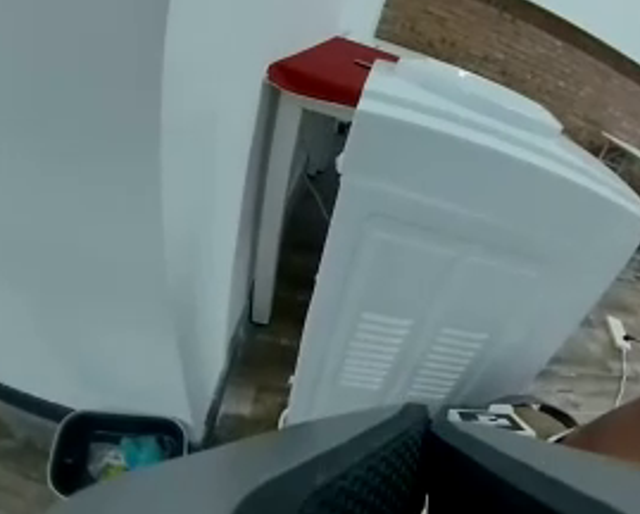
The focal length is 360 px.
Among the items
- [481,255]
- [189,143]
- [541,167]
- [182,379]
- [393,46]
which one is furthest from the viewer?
[393,46]

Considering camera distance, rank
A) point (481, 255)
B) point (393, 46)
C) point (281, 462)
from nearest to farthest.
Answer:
1. point (281, 462)
2. point (481, 255)
3. point (393, 46)

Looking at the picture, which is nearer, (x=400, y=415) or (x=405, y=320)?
(x=400, y=415)

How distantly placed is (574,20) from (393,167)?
2996 mm

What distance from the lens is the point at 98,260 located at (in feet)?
1.485

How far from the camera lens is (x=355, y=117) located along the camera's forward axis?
22.6 centimetres

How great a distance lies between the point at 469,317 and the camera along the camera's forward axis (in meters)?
0.315

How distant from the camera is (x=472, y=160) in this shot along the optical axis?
22.7 cm

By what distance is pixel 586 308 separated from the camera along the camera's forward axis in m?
0.289

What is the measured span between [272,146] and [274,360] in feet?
1.967

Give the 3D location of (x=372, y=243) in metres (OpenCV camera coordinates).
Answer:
(0.040, -0.010, 0.280)

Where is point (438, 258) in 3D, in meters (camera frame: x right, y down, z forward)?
(0.095, 0.001, 0.279)

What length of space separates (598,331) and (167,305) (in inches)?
71.52

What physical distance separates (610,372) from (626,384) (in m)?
0.096

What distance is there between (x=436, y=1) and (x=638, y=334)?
102.59 inches

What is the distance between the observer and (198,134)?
441mm

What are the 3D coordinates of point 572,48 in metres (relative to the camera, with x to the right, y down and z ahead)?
(1.895, -1.702, 2.125)

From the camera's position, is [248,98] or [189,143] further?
[248,98]

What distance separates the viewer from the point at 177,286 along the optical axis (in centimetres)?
49.5

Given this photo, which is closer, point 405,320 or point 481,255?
point 481,255

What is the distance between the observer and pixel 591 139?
251.1 centimetres

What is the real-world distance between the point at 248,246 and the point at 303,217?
0.737 metres

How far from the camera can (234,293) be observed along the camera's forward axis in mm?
893
